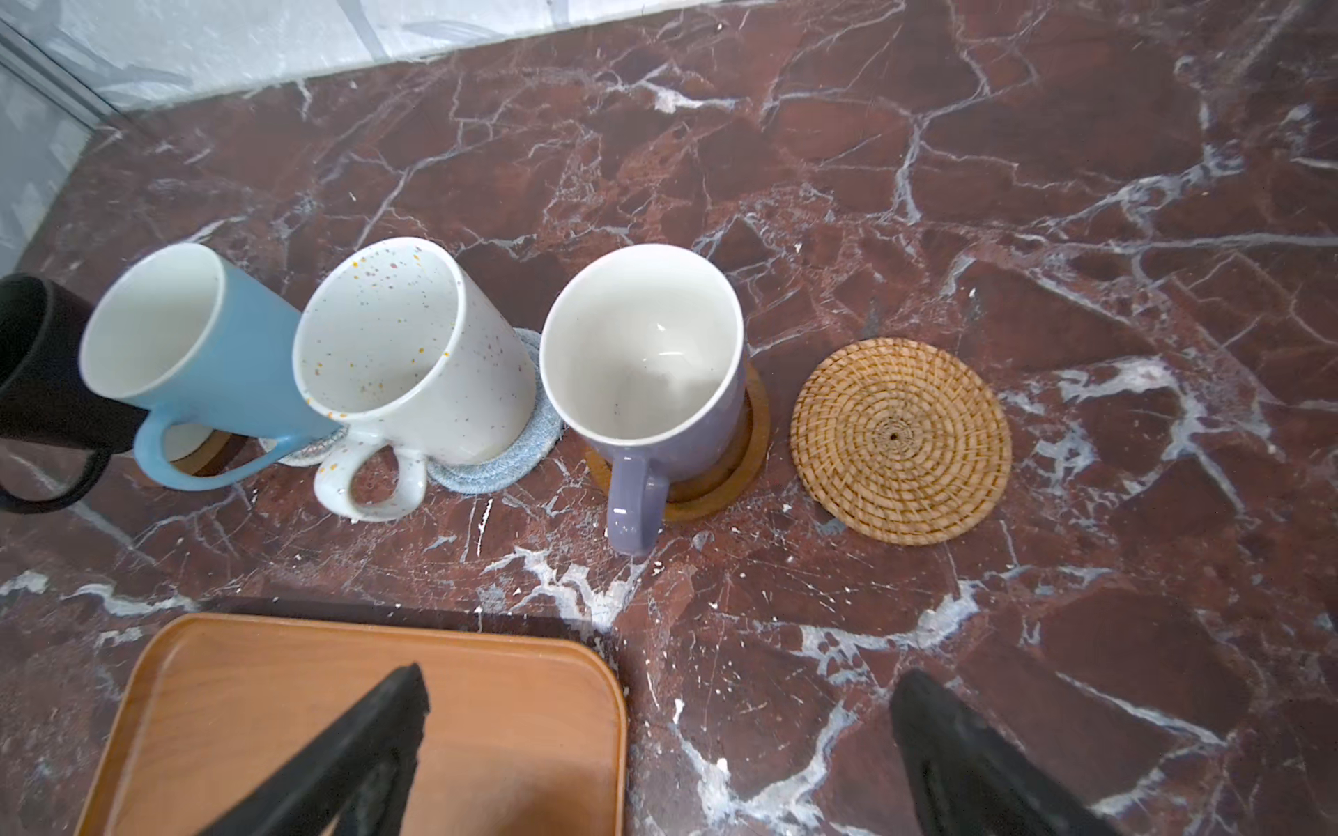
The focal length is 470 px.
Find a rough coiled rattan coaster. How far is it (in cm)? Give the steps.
Pixel: (899, 428)
Edge pixels: (840, 519), (963, 363)
Span in pixels = √((963 - 840)² + (519 - 363)²) = 199 px
Real span ≈ 10.5 cm
Distance from the camera = focal length · real span / span in pixels = 470 · 10.5 / 199 = 24.8 cm
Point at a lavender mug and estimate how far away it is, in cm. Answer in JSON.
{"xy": [643, 329], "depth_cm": 25.4}
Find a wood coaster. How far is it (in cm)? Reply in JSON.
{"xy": [708, 492], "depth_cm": 25.5}
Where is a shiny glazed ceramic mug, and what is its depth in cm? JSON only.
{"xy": [411, 361], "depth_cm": 29.2}
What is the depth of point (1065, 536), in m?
0.224
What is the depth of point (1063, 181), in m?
0.283
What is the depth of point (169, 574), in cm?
32.0
